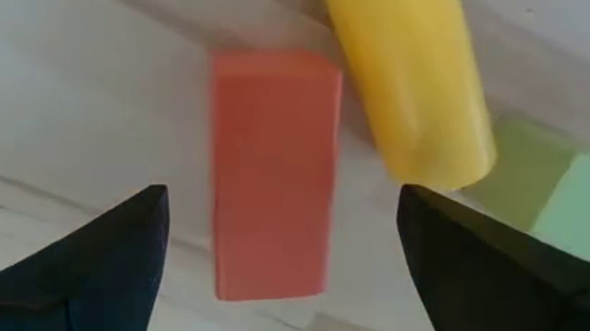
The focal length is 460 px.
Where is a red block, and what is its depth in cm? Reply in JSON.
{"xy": [276, 85], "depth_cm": 10.0}
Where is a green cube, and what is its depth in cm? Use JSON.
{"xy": [571, 196], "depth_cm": 12.2}
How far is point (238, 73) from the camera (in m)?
0.10
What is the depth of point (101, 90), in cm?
12.6
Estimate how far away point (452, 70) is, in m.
0.11
